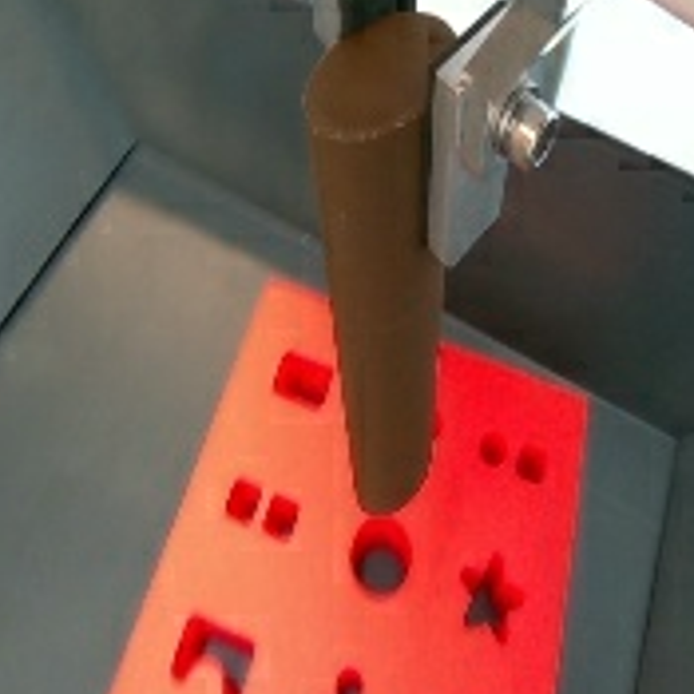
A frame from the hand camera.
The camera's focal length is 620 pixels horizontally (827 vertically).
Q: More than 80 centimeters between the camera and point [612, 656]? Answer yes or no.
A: No.
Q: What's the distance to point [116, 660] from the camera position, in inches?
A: 15.8 inches.
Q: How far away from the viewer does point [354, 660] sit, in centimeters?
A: 35.0 centimeters.
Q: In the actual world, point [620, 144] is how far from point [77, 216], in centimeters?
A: 42.5 centimeters.
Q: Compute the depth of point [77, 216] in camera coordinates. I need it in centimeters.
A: 52.6 centimeters.
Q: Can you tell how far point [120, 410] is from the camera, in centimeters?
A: 46.5 centimeters.
